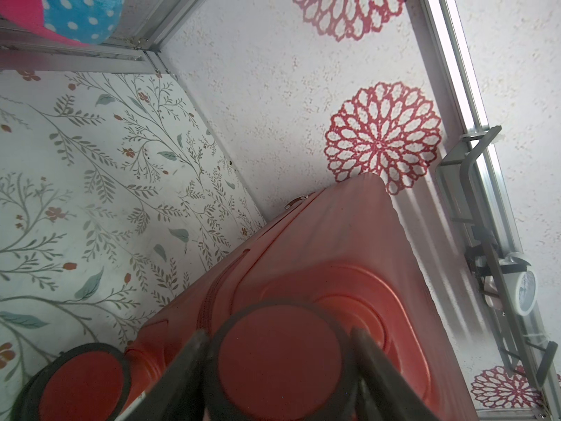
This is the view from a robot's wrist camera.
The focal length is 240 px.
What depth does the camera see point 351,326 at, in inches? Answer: Roughly 5.4 inches.
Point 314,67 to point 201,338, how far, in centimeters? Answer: Roughly 42.9 centimeters.
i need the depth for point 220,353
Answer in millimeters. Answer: Roughly 76 millimeters.
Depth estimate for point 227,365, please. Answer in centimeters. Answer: Roughly 7.4 centimeters.
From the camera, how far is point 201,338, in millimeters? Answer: Roughly 79 millimeters.
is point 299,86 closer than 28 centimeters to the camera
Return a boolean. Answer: False
